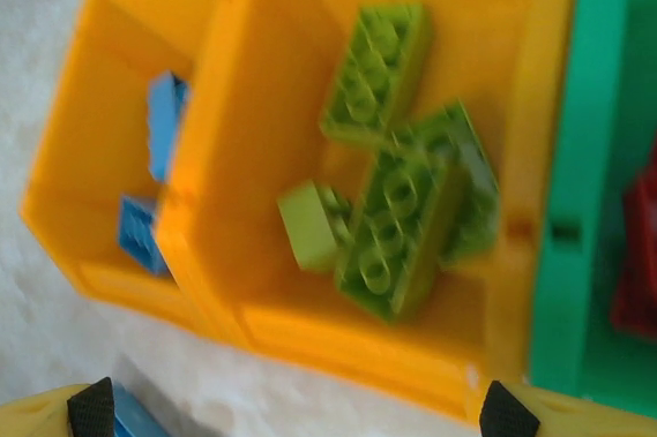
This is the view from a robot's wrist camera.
To be in line with the blue lego at pixel <137, 210>, the fingertips should slide 0.089m to the left.
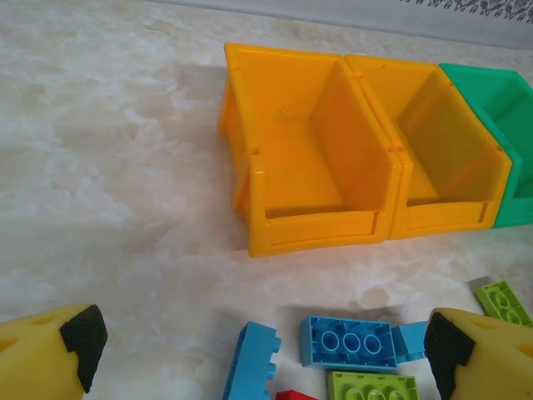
To be in line with the blue brick at pixel <408, 337>, the fingertips should slide 0.103m to the right.
